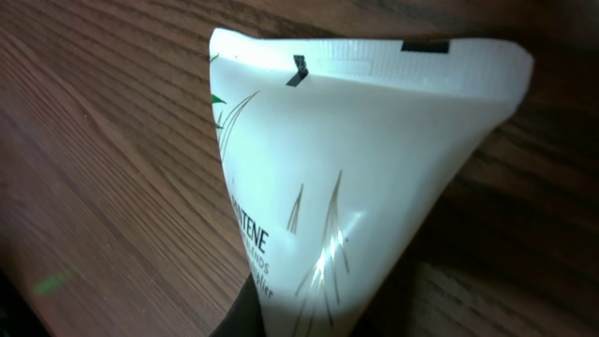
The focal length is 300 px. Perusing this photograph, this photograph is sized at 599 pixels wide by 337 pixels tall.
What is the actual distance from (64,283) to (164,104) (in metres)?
0.257

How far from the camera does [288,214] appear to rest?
0.073 meters

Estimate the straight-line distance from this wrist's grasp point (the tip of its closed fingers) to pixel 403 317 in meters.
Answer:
0.040

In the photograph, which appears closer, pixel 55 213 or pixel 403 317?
pixel 403 317

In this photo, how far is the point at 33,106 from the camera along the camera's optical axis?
0.209 metres

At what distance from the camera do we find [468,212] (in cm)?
8.3

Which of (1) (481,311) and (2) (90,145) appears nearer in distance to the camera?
(1) (481,311)

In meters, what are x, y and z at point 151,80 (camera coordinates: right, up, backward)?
(-0.066, 0.039, -0.136)

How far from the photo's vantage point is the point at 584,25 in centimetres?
6.1

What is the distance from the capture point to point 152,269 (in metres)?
0.186

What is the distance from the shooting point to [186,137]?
13.4 centimetres

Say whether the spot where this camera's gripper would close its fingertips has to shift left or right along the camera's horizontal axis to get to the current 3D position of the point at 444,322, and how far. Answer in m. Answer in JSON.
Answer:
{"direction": "right", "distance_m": 0.037}

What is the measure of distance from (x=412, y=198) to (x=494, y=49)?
39 millimetres

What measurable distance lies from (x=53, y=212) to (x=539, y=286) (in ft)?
1.017

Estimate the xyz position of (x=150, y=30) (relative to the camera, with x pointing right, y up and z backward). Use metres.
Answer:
(-0.062, 0.058, -0.127)

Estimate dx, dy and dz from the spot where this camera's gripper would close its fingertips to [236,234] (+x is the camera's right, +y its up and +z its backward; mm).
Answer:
(-27, 5, -40)

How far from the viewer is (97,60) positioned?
153mm

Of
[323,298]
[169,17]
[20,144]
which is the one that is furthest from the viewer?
[20,144]

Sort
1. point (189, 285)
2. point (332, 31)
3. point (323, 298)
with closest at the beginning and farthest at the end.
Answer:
1. point (323, 298)
2. point (332, 31)
3. point (189, 285)

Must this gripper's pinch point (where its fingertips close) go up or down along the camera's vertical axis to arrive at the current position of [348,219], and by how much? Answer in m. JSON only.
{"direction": "up", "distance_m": 0.023}

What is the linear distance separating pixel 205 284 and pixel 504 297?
0.435ft

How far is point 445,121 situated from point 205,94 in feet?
0.291

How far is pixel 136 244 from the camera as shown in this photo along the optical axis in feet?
0.615

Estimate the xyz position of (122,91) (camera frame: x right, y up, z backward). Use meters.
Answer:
(-0.087, 0.038, -0.150)

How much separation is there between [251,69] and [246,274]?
0.092 meters

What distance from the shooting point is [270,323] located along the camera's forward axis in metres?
0.061

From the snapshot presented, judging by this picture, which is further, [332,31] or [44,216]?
[44,216]
